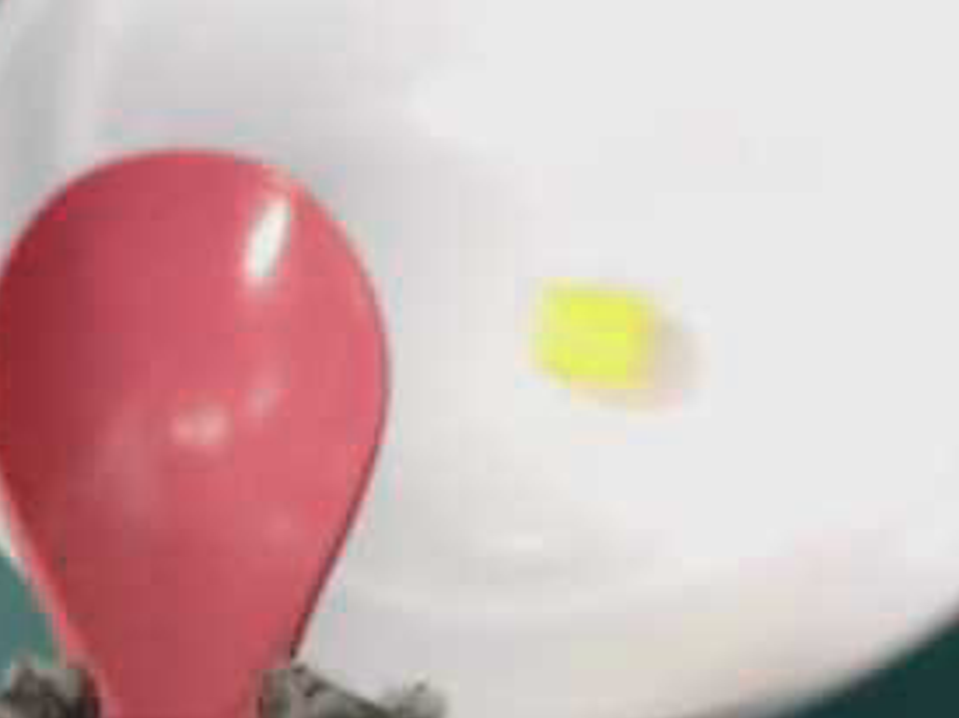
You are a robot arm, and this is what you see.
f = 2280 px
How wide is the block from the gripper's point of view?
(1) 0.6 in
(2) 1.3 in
1
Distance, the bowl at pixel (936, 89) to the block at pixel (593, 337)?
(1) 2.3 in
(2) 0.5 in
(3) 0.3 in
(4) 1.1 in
1
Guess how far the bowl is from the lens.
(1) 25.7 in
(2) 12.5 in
2
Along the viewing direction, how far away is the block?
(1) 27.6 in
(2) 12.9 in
2
